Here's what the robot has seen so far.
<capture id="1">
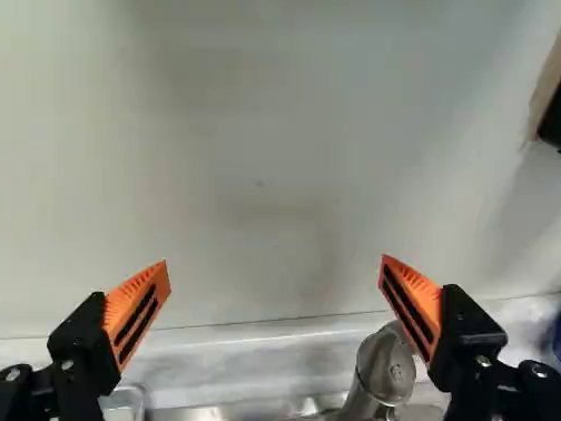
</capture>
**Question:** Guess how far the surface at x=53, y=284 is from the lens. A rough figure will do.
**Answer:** Around 0.28 metres

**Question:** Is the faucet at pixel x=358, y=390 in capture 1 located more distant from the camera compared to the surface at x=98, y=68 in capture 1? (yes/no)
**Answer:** Yes

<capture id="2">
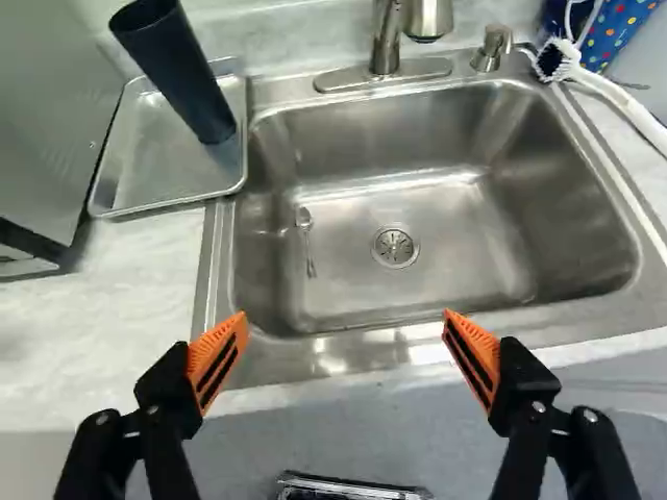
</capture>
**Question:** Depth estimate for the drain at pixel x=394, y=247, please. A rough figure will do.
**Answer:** Around 0.52 metres

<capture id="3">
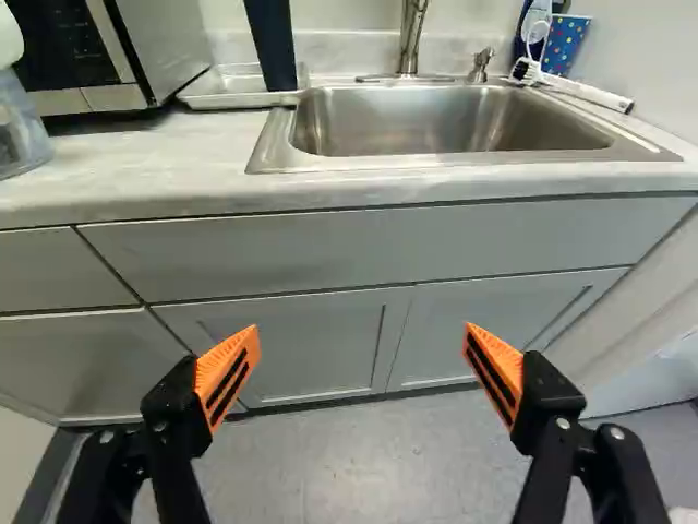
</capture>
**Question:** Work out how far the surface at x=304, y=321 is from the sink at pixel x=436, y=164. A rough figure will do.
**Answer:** Around 0.38 metres

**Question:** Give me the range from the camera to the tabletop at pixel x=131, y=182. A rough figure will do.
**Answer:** Around 0.32 metres

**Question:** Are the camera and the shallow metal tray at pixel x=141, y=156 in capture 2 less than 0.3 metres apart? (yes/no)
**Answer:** No

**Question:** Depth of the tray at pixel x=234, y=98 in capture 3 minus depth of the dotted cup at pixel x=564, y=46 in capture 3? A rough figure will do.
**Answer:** Around -0.10 metres

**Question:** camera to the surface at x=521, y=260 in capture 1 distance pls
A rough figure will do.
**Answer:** Around 0.35 metres

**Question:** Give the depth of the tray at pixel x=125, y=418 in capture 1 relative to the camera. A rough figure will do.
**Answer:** Around 0.33 metres

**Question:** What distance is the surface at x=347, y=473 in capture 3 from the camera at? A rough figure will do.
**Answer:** Around 0.71 metres

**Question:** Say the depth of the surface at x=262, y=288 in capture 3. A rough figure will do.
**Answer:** Around 0.46 metres

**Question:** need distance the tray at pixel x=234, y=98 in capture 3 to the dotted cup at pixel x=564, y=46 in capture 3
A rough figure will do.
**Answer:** Around 0.74 metres

